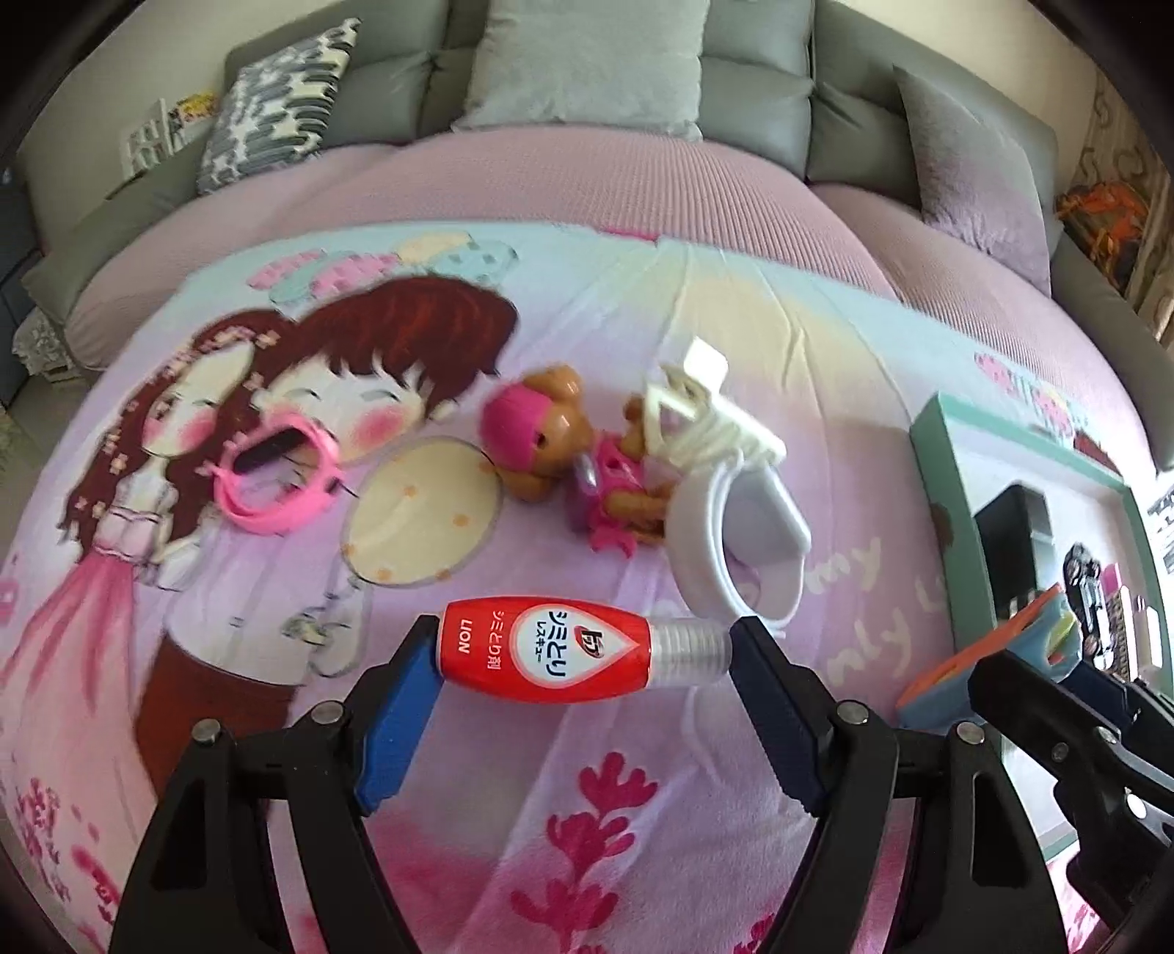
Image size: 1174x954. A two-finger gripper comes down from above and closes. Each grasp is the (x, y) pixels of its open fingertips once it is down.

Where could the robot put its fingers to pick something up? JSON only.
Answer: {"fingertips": [[201, 499], [364, 434]]}

